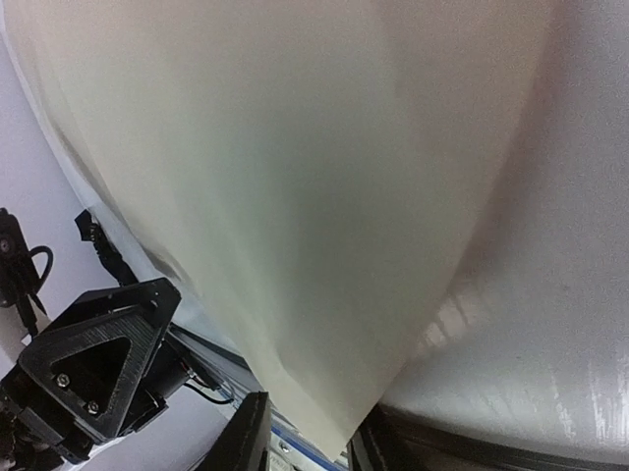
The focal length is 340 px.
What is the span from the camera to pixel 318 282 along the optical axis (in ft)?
0.231

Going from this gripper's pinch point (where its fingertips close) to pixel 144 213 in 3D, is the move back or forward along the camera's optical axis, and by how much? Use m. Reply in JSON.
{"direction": "forward", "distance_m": 0.059}

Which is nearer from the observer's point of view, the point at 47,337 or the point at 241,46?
the point at 241,46

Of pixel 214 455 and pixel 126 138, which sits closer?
pixel 214 455

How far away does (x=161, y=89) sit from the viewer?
73mm

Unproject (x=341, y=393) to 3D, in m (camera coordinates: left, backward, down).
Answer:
(-0.010, -0.095, 0.048)

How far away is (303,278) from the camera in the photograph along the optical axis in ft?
0.244

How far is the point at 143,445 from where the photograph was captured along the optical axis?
1.952 feet

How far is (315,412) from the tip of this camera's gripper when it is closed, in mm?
30

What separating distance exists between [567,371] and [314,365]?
75 millimetres

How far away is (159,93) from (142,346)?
119 millimetres

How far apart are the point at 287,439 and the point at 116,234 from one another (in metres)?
0.275

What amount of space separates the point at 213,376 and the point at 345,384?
1.013 ft

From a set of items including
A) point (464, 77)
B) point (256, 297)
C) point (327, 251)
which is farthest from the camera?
point (256, 297)

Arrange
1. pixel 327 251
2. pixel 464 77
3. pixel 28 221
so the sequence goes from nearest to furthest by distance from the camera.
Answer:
pixel 464 77, pixel 327 251, pixel 28 221

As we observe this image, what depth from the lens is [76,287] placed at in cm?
52.2

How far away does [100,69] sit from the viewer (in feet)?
0.316

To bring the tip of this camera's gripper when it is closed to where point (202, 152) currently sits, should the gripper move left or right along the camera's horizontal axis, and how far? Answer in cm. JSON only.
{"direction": "left", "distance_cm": 2.7}

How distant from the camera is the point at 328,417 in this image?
0.361 ft

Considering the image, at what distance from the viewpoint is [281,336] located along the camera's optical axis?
10.7 centimetres

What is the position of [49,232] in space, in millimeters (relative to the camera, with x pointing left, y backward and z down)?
(481, -506, -8)

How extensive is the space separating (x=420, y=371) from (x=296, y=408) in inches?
3.56

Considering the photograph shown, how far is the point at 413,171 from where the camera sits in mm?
40

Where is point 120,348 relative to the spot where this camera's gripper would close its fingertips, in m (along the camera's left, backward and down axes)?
(0.096, -0.053, 0.006)

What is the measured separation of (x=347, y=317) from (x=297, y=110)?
43 millimetres

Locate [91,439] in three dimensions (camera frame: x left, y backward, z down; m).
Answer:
(0.118, -0.137, 0.112)
